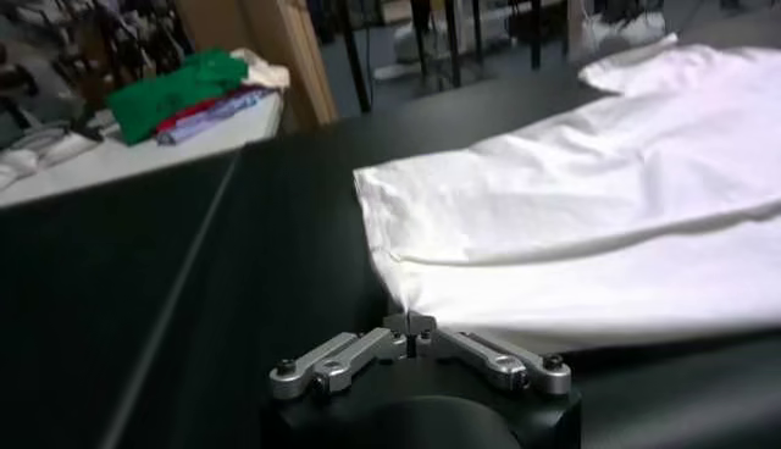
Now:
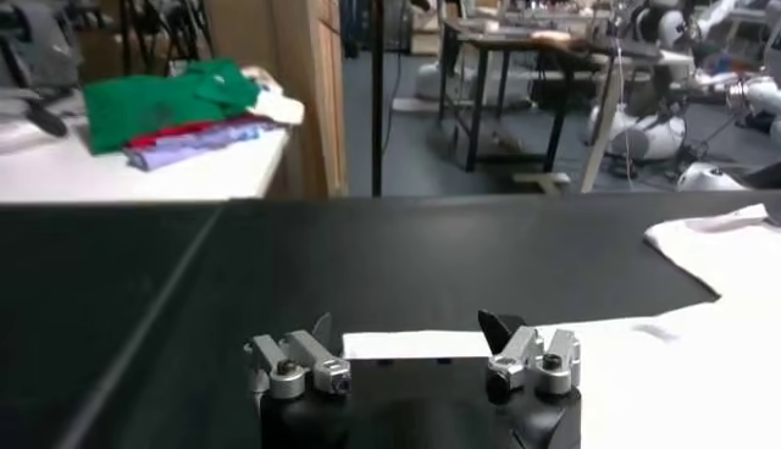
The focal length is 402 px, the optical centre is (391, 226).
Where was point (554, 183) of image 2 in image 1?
hidden
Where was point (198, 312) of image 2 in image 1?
[243, 206]
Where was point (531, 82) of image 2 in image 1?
[506, 19]
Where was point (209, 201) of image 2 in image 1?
[229, 149]
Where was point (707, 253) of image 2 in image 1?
[625, 82]
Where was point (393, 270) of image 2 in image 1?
[379, 151]
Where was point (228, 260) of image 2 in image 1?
[256, 175]
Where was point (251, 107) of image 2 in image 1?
[245, 79]
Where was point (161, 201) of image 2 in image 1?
[194, 158]
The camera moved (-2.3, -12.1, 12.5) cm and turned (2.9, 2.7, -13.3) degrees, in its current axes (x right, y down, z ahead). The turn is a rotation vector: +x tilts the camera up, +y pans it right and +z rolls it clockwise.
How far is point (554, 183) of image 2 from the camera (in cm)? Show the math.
Same point in image 1: hidden, so can't triangulate
Depth by eye ≈ 229.2 cm
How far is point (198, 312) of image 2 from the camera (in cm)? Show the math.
Same point in image 1: (243, 206)
Lens distortion: small
Corrected for the turn = (243, 206) rotated by (-2.9, -2.7, 13.3) degrees = (228, 190)
Shift in y = 190 − 312 = -122 px
Pixels from centre = 190 − 226 = -36 px
Depth = (focal length × move down − pixels from centre × move ahead) ÷ shift = (402 × (-12.1) − (-36) × 12.5) ÷ (-122) = (-4864.2 − (-450)) ÷ (-122) = -4414.2 ÷ (-122) = 36.2 cm
